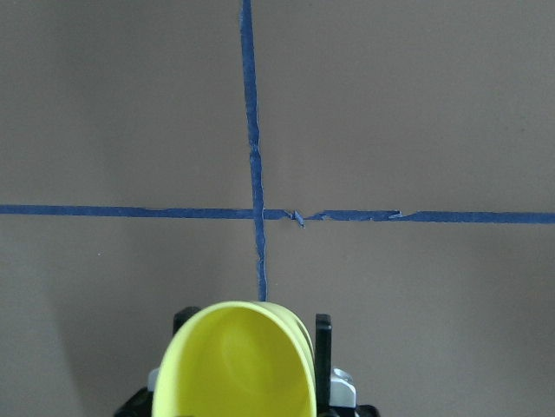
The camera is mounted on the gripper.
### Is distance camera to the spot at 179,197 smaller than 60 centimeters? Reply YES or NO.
YES.

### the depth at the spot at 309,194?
35.5 centimeters from the camera.

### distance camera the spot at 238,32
About 32.0 centimeters from the camera.

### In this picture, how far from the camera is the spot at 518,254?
I'd estimate 34.8 centimeters.

